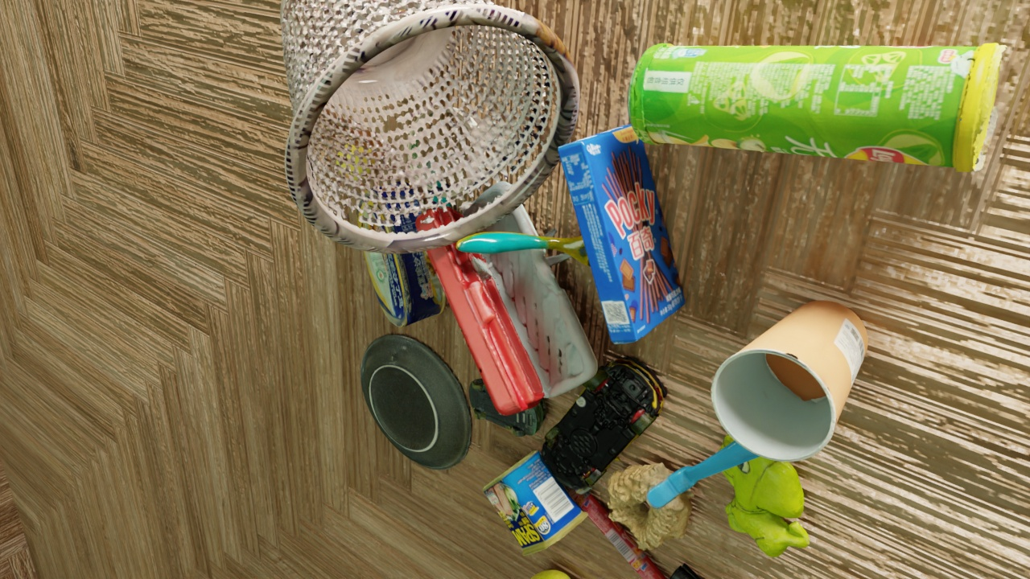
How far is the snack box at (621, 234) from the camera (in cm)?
58.0
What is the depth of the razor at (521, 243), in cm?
63.7
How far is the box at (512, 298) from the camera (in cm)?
66.9
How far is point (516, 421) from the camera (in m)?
0.747
